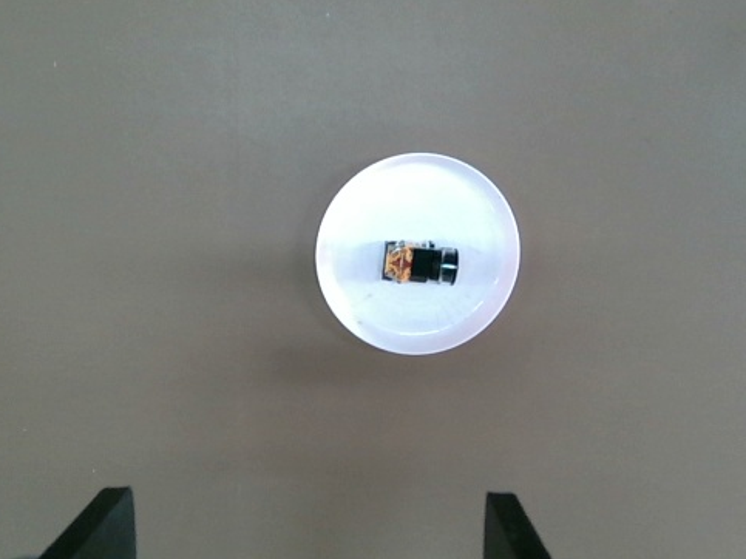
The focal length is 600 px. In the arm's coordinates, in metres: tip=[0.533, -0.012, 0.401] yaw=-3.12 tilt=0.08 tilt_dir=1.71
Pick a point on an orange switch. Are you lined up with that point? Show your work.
Orange switch: at (419, 264)
Spot straight below the gripper: (334, 269)
Offset right in the image ≈ 0.076 m
Offset up in the image ≈ 0.007 m
Image right, in the arm's axes = (cos(yaw), sin(yaw)) = (cos(-3.12), sin(-3.12)) = (-1.000, -0.022)
Image up, in the arm's axes = (-sin(yaw), cos(yaw)) = (0.022, -1.000)
Move = offset right * image right + offset up * image up = 0.076 * (-1.000, -0.022) + 0.007 * (0.022, -1.000) = (-0.076, -0.009) m
New position = tip + move = (0.533, -0.012) + (-0.076, -0.009) = (0.457, -0.021) m
Distance to move = sqrt((-0.076)^2 + (-0.009)^2) = 0.077 m
Lined up (within 0.02 m)? 0.077 >= 0.02, so no
